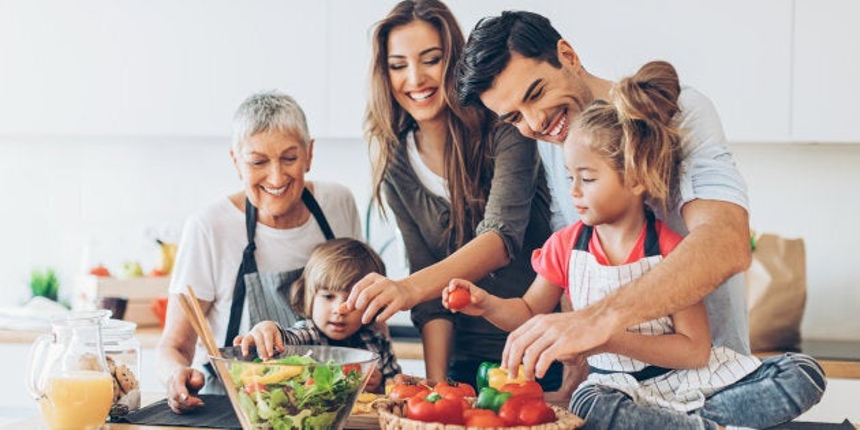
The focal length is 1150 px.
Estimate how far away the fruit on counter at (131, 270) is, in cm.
388.7
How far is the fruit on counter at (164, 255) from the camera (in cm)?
391.5
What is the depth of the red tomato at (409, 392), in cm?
186.1
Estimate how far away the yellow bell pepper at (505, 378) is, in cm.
205.1
